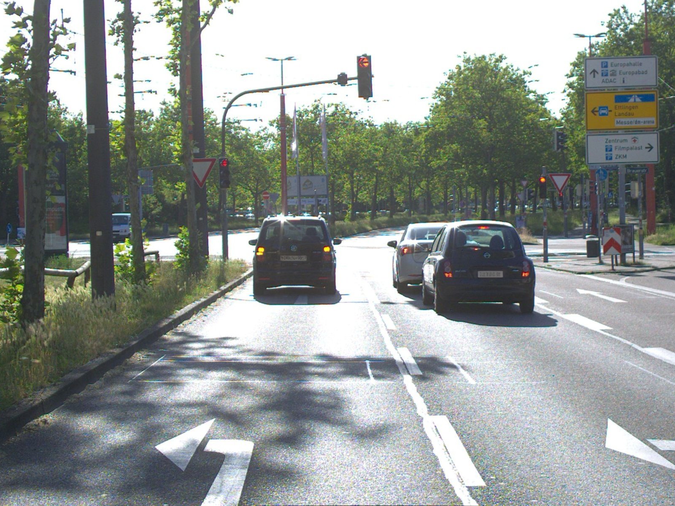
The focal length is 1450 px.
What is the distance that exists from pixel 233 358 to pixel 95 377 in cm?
340

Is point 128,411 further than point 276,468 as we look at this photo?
Yes

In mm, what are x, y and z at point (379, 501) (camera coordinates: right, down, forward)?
(236, 1383, 8094)

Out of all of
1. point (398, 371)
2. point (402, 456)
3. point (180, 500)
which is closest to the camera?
point (180, 500)

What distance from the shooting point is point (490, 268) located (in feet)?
76.7

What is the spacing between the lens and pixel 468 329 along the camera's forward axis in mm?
20595

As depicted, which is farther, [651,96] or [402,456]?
[651,96]

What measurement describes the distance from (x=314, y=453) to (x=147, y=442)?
119cm

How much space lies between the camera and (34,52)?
49.0 ft

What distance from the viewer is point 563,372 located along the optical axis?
14950mm

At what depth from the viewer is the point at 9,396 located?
433 inches

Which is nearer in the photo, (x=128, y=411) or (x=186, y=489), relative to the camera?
(x=186, y=489)

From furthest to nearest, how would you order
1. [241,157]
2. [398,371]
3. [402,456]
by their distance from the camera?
[241,157]
[398,371]
[402,456]

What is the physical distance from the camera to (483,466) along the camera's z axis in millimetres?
9316

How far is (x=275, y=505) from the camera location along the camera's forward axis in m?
7.99

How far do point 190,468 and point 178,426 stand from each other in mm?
1869

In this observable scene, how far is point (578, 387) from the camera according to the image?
13.6 meters

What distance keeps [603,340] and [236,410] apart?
8201 mm

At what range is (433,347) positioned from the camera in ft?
57.9

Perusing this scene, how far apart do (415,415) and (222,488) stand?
3526 mm

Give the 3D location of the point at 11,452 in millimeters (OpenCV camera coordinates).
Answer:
(-2155, 1307, 9578)

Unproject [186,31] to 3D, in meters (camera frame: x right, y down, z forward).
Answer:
(-3.52, -5.13, 33.71)

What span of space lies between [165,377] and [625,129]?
31674mm
